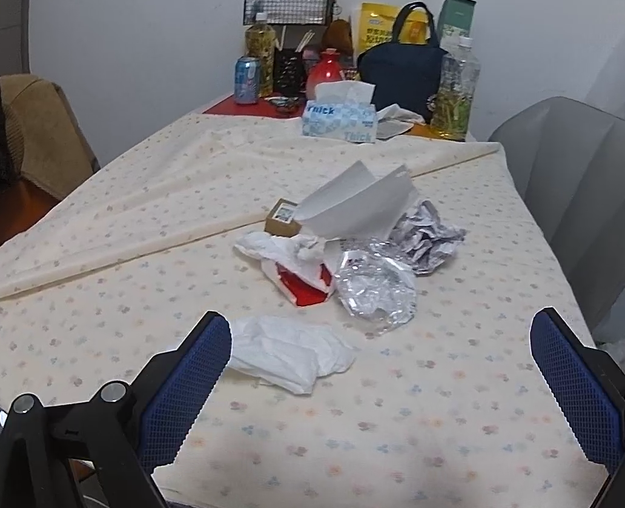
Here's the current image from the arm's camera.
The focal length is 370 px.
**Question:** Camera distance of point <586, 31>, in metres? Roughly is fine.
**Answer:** Roughly 0.82 metres.

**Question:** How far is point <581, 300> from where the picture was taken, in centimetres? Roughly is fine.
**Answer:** Roughly 58 centimetres.

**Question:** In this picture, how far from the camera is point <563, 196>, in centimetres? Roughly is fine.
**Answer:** Roughly 67 centimetres.

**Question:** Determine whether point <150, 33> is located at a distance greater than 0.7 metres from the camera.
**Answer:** Yes.

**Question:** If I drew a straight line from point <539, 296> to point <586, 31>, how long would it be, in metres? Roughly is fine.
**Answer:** Roughly 1.12 metres.

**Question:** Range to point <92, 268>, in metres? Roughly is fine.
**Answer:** Roughly 0.33 metres.

